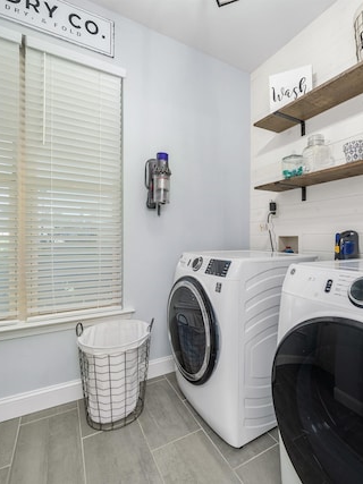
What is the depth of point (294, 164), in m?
1.75
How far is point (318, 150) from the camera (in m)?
1.65
